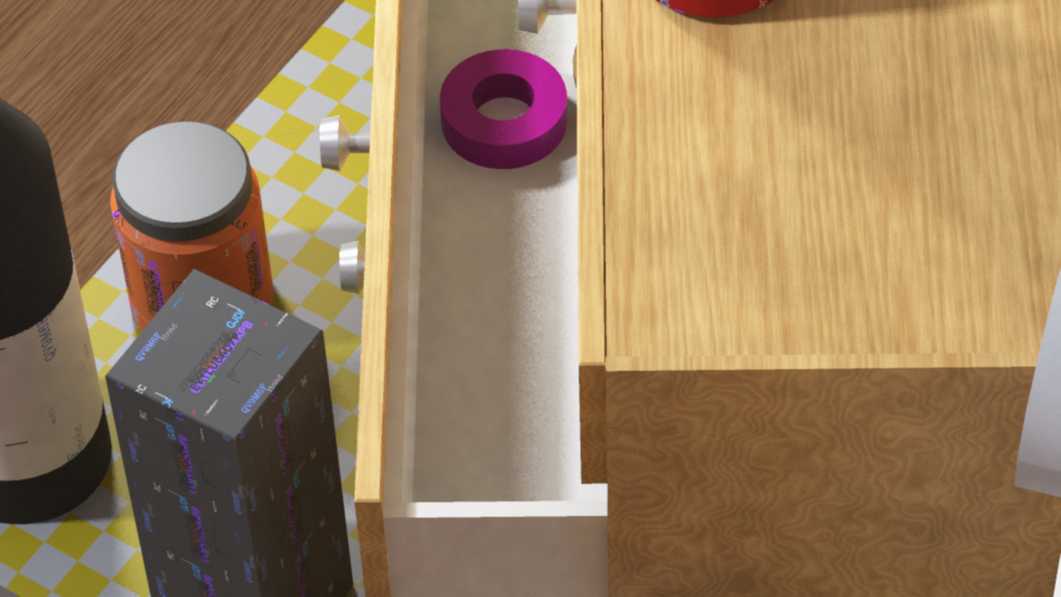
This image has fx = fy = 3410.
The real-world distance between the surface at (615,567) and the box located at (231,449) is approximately 0.2 metres.
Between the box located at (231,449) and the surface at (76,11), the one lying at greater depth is the surface at (76,11).
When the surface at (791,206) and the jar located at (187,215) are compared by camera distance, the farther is the jar located at (187,215).
